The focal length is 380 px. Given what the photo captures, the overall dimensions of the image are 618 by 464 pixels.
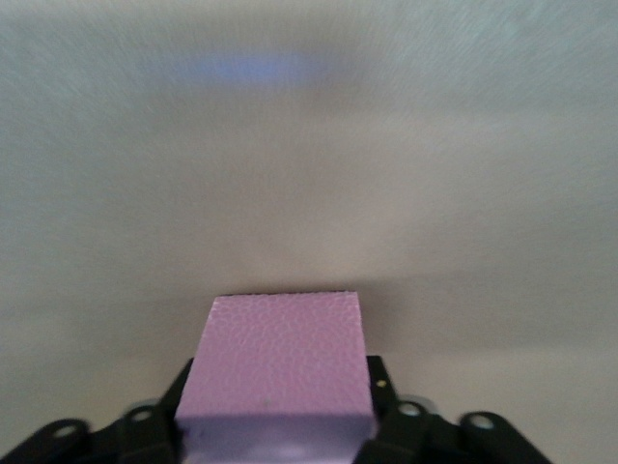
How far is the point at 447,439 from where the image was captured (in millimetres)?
104

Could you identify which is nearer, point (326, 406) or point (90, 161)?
point (326, 406)

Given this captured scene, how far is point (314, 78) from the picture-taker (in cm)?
12.3

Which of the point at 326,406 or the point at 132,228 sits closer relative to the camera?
the point at 326,406

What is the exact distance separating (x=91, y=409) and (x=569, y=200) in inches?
9.49

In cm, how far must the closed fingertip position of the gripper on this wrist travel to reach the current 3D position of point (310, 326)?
3.6

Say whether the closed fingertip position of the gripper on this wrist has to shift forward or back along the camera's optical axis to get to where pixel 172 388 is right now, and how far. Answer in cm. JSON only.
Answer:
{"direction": "back", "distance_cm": 3.7}

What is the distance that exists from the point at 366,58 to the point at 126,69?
0.079m

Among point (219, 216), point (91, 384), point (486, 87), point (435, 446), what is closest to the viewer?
point (435, 446)

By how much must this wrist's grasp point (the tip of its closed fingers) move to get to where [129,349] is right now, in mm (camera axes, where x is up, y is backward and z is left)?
(6, -10, 74)

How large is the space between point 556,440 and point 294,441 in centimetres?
17.4

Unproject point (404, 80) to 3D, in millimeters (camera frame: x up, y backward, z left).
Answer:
(50, -123, -31)

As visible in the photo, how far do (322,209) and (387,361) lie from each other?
3.31 inches

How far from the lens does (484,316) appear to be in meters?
0.166

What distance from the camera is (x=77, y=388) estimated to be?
7.27 inches

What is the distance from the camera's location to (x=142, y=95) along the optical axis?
0.410 ft

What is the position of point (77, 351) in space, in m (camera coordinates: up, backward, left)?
(-0.055, -0.174, 0.110)

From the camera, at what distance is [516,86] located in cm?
12.3

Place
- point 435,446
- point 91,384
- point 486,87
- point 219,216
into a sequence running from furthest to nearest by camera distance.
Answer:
point 91,384 > point 219,216 > point 486,87 > point 435,446

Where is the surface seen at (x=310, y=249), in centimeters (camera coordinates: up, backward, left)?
(-0.7, -15.1, 0.0)

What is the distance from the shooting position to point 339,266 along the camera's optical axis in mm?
154

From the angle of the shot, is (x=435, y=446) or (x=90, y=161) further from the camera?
(x=90, y=161)

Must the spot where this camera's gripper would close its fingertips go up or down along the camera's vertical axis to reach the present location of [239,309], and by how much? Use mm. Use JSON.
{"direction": "up", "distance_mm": 29}

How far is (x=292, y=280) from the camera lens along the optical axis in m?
0.158

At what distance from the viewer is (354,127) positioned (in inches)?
5.10

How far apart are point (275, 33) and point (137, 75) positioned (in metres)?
0.048

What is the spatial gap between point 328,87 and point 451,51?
0.041 meters
